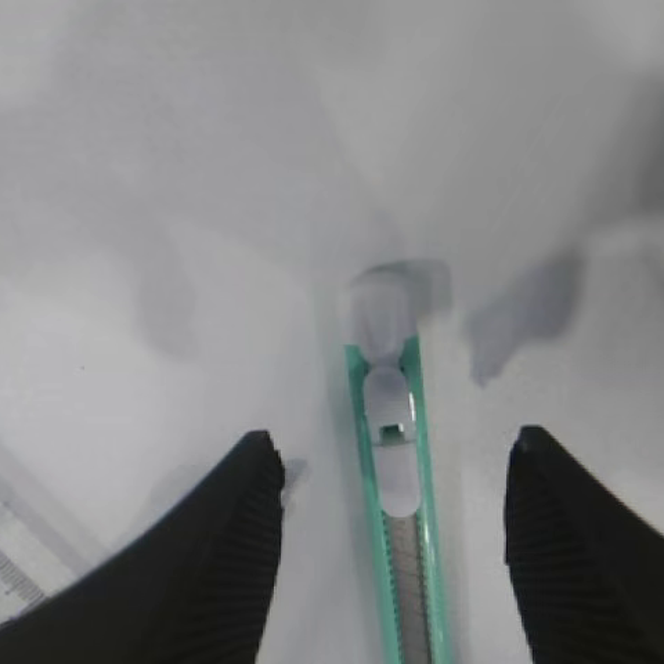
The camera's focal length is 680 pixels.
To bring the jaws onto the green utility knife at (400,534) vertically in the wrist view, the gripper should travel 3.4 cm down.
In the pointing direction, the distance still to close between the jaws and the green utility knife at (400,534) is 1.5 cm.
